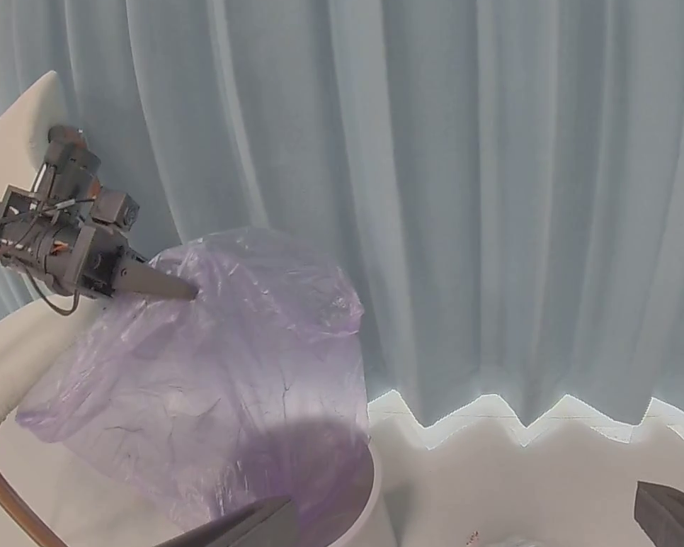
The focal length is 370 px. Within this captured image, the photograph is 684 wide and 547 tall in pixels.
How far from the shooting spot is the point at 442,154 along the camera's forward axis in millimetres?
527

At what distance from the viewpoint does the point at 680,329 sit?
44.4 cm

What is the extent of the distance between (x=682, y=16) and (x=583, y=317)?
1.560 ft

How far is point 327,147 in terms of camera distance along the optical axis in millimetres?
577

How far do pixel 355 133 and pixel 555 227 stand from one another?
32.3 centimetres

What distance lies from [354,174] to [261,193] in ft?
0.502

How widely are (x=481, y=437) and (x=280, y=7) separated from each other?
80.8 cm

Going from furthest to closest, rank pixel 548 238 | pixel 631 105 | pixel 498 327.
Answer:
pixel 498 327, pixel 548 238, pixel 631 105

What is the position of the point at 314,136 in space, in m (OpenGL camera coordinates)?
(-0.049, 0.212, -0.579)

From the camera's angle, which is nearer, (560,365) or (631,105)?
(631,105)

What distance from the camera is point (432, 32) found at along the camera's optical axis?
1.452 feet

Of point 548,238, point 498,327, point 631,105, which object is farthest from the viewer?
point 498,327

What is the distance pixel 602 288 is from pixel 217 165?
623 millimetres

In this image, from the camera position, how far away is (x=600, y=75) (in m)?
0.370

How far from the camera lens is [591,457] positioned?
51.6 centimetres

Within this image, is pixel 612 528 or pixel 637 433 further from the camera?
pixel 637 433

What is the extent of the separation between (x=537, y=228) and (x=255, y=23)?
1.684ft

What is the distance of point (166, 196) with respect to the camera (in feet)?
2.169

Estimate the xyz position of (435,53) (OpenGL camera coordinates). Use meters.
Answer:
(0.107, 0.302, -0.457)

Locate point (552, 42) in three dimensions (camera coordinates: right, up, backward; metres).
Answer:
(0.225, 0.286, -0.351)

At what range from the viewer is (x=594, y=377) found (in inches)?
21.41

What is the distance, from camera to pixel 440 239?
593mm
